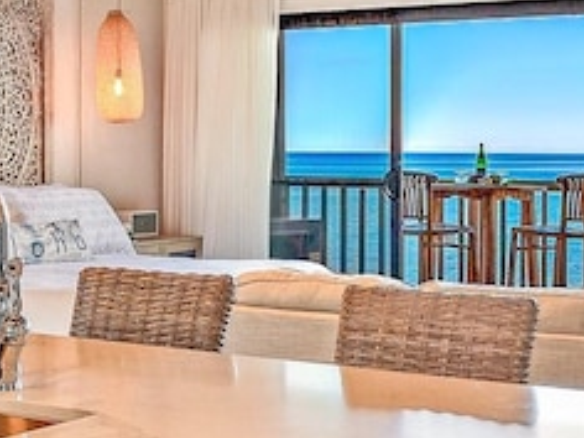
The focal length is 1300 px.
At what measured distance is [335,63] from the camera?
780 centimetres

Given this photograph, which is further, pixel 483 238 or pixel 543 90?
pixel 543 90

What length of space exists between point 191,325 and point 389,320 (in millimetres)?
406

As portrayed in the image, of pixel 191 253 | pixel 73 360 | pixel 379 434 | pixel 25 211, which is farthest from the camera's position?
pixel 191 253

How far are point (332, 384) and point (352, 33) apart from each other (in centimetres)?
576

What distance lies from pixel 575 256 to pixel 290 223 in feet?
5.34

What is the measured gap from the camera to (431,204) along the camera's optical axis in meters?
6.76

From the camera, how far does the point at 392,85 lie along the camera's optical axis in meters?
7.43

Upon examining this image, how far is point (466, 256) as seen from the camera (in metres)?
7.24

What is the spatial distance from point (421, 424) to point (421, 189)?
5.00m

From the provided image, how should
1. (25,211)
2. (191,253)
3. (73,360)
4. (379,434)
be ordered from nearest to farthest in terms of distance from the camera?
1. (379,434)
2. (73,360)
3. (25,211)
4. (191,253)

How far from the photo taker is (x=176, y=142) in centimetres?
761

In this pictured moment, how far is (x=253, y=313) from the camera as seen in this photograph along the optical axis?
3601 mm

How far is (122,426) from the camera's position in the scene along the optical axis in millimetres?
1755

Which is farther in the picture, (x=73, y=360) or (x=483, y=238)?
(x=483, y=238)

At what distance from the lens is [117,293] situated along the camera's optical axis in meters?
2.71

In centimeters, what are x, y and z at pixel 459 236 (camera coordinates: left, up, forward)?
(-91, -9, 731)

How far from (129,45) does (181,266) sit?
1.43 metres

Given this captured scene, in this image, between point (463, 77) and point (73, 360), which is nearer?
point (73, 360)

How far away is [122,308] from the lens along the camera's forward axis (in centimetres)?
269

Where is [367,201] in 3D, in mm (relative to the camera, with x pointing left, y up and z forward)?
(-431, 104, 7630)

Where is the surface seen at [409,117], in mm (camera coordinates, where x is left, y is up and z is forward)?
(-669, 585, 7556)

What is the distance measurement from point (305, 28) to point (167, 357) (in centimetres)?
546
